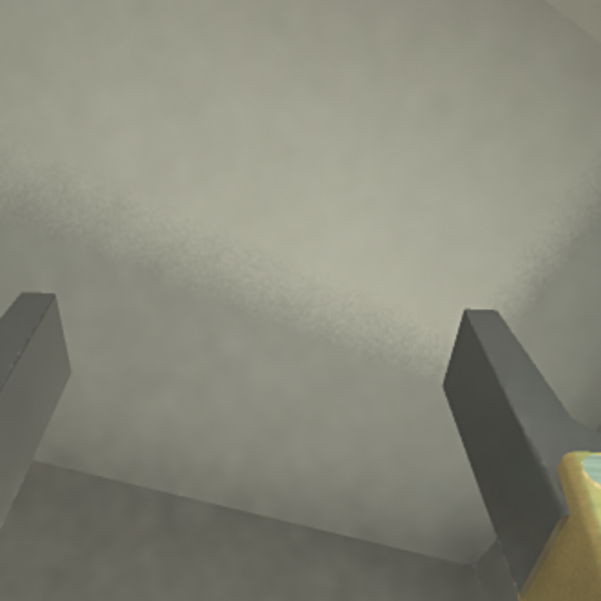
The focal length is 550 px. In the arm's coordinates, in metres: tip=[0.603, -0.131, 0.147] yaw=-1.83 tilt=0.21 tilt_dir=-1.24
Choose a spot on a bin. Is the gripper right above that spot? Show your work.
Bin: pixel (254, 200)
Where the gripper would land: (230, 234)
Offset right in the picture ≈ 0.006 m
Offset up in the picture ≈ 0.010 m
Picture right, in the arm's axes = (cos(yaw), sin(yaw)) = (cos(-1.83), sin(-1.83)) = (-0.256, -0.967)
Picture up, in the arm's axes = (-sin(yaw), cos(yaw)) = (0.967, -0.256)
Move = offset right × picture right + offset up × picture up = 0.006 × (-0.256, -0.967) + 0.010 × (0.967, -0.256) = (0.008, -0.008) m
Target = tip + move = (0.603, -0.131) + (0.008, -0.008) = (0.611, -0.139) m
Distance to move = √(0.008² + (-0.008)²) = 0.011 m
Lined up (within 0.02 m)? 0.011 < 0.02, so yes
